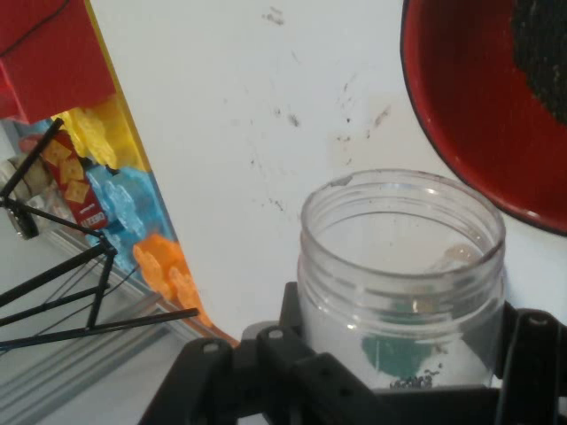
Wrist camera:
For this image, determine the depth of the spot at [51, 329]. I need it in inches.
Roughly 45.7 inches
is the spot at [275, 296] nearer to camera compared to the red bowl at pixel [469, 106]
No
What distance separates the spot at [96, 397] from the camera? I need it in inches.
Roughly 39.5 inches
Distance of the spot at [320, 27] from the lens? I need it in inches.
Roughly 14.3 inches
